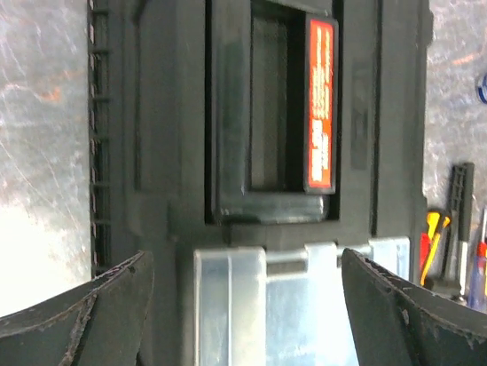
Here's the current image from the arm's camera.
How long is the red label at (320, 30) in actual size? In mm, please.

88 millimeters

